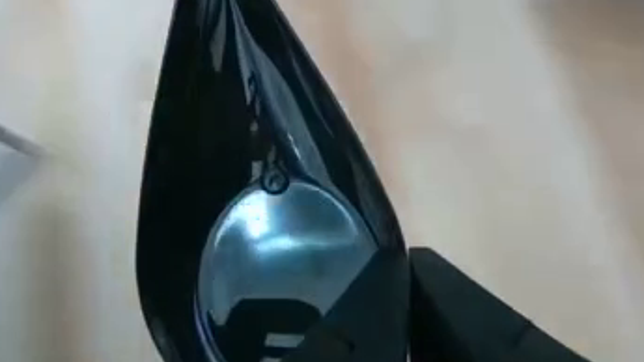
- Report the point-to-point distance between the point at (116,222) and the teardrop plate seen at (241,236). Reply in plain English.
- Close to 8.9 inches.
- Which is more close to camera, the point at (70,153) or the teardrop plate seen at (241,236)? Reply in plain English.
- The teardrop plate seen at (241,236) is closest.
- What's the z-distance of the point at (30,278) from the camera? Reply in plain English.
- Around 13.1 inches.
- how far away is the point at (286,301) from the camera in this shot
Reply in plain English.
- Its depth is about 4.8 inches.
- Distance from camera: which is greater, the point at (86,247) or the point at (172,241)? Reply in plain English.
- The more distant is the point at (86,247).
- Range to the point at (45,323)? Reply in plain English.
- Somewhere near 12.6 inches.
- Work out how far the point at (116,222) is from the camera's viewpoint. Reply in plain English.
- I'd say 12.9 inches.
- Estimate, in the real 3D scene, the distance from the point at (30,278) to the point at (286,301). Reply in plain English.
- About 10.2 inches apart.
